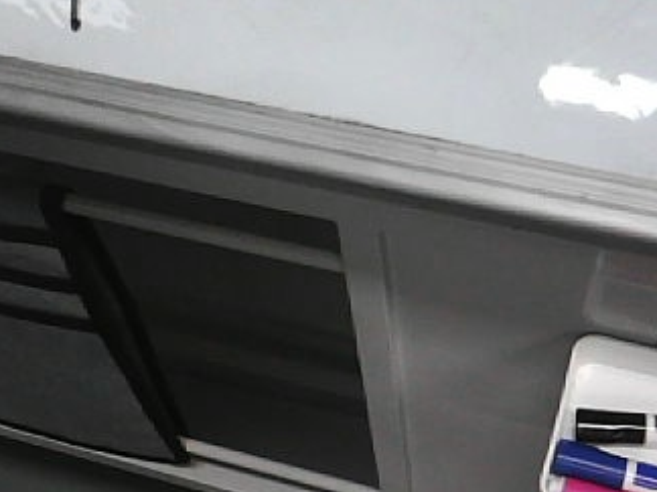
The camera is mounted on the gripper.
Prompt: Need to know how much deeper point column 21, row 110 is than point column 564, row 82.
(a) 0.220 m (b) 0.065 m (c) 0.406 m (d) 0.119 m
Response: b

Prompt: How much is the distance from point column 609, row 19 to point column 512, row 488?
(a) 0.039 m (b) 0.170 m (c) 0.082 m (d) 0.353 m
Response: d

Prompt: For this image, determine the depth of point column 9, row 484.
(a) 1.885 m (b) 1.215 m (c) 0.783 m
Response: b

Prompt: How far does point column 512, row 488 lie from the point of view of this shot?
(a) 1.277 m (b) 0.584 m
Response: b

